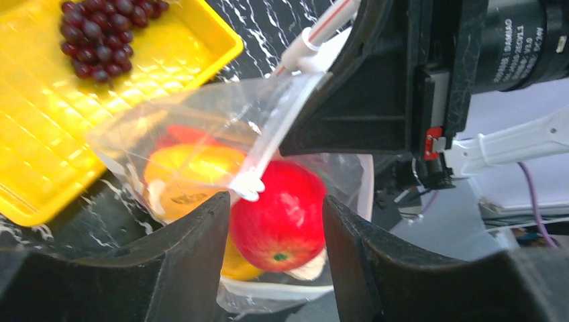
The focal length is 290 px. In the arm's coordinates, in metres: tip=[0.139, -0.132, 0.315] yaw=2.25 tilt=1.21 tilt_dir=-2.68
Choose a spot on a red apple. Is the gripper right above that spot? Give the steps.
Red apple: at (275, 224)
Where the gripper would land: (247, 205)
Gap right in the picture ≈ 0.014 m
Gap up in the picture ≈ -0.011 m
Picture right, in the arm's axes = (cos(yaw), sin(yaw)) = (cos(2.25), sin(2.25)) = (-0.628, 0.778)
Picture up, in the arm's axes = (-sin(yaw), cos(yaw)) = (-0.778, -0.628)
Move = gap right × picture right + gap up × picture up = 0.014 × (-0.628, 0.778) + (-0.011) × (-0.778, -0.628) = (0.000, 0.018) m
New position = tip + move = (0.139, -0.132) + (0.000, 0.018) = (0.139, -0.114) m
Distance to move = √(0.000² + 0.018²) = 0.018 m
Lined up (within 0.02 m)? 0.018 < 0.02, so yes
